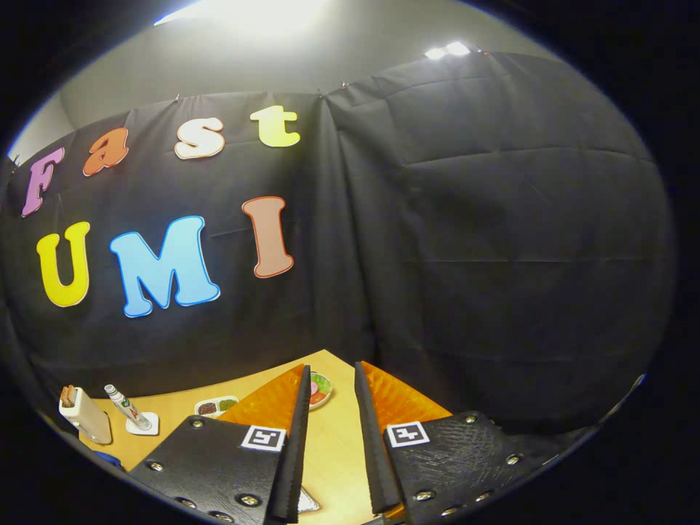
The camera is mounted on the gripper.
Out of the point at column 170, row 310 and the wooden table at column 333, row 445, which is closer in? Pretty sure it's the wooden table at column 333, row 445.
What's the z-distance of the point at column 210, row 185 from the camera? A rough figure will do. I'd estimate 27 inches.
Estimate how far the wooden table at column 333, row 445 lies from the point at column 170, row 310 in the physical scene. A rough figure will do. It's about 26 inches.
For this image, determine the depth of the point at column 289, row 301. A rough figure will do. Close to 34 inches.
